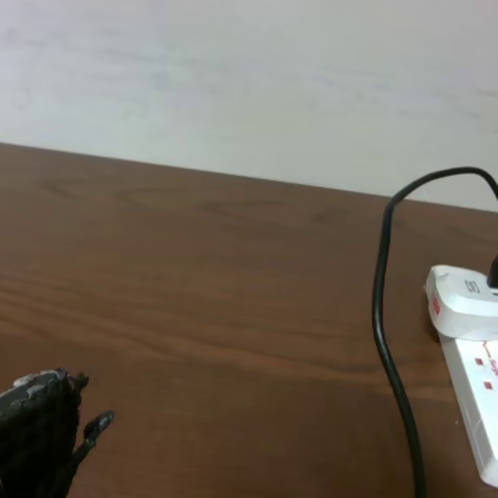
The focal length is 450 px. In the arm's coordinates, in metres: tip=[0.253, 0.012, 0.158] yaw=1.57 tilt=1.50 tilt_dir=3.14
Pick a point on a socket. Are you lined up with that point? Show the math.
Socket: pixel (490, 406)
Where the gripper would land if it went straight down: below the image
Offset right in the image: about 0.138 m
Offset up in the image: about 0.139 m
Image right, in the arm's axes = (cos(yaw), sin(yaw)) = (cos(1.57), sin(1.57)) = (0.001, 1.000)
Image up, in the arm's axes = (-sin(yaw), cos(yaw)) = (-1.000, 0.001)
Move = offset right * image right + offset up * image up = 0.138 * (0.001, 1.000) + 0.139 * (-1.000, 0.001) = (-0.139, 0.138) m
Goal = tip + move = (0.253, 0.012) + (-0.139, 0.138) = (0.114, 0.150) m
Distance to move = sqrt((-0.139)^2 + 0.138^2) = 0.196 m
Lined up (within 0.02 m)? 0.196 >= 0.02, so no
